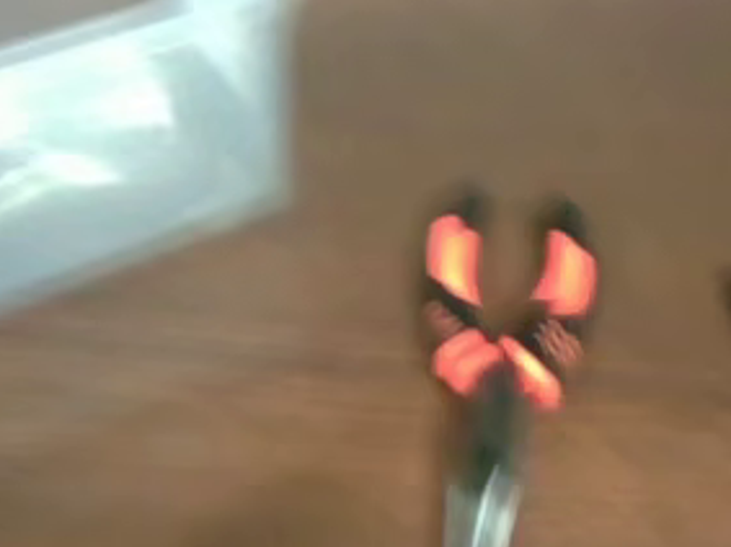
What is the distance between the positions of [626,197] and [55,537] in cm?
25.0

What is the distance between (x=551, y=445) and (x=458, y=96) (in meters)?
0.196

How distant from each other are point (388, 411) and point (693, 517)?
0.097 meters

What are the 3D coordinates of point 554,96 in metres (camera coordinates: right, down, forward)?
(0.090, -0.084, 0.402)

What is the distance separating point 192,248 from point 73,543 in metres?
0.125

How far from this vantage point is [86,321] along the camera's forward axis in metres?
0.301

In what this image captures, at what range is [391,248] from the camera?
12.87 inches

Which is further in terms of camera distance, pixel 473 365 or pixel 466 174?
pixel 466 174

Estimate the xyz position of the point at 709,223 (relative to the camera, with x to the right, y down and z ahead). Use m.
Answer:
(0.137, -0.020, 0.338)

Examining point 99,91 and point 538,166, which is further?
point 538,166

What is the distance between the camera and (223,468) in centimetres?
25.8

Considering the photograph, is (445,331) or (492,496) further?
(445,331)

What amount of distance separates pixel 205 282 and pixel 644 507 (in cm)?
17.1

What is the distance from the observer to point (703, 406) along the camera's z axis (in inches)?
10.80

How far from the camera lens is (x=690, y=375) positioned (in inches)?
11.15

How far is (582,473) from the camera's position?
256mm

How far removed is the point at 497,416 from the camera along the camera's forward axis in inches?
10.12

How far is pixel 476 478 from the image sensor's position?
0.246m

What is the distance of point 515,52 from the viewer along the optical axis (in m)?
0.431

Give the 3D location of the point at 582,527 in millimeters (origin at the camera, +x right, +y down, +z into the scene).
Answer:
(63, 74, 244)

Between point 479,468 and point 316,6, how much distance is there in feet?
1.002

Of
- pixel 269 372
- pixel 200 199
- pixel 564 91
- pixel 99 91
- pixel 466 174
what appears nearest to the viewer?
pixel 99 91

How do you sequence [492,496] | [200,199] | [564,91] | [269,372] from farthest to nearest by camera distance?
[564,91] → [200,199] → [269,372] → [492,496]
